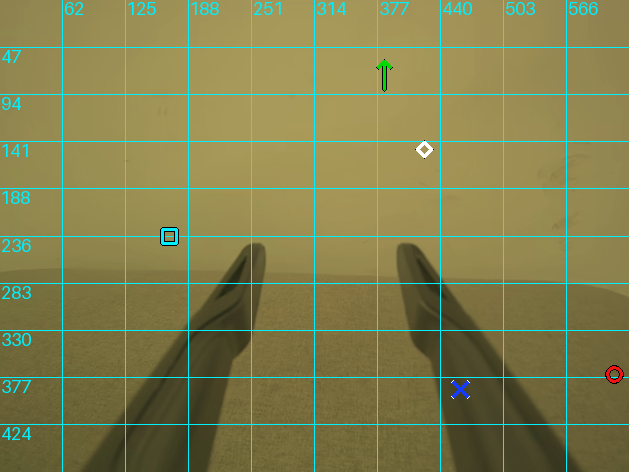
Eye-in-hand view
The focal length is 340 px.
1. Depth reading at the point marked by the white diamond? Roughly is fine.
around 59 centimetres
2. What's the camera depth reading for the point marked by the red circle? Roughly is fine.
around 28 centimetres
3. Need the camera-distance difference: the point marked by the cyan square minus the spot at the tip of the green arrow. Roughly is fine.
around 20 centimetres
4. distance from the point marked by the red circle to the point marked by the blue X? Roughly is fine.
around 34 centimetres
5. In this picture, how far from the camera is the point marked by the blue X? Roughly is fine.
around 7 centimetres
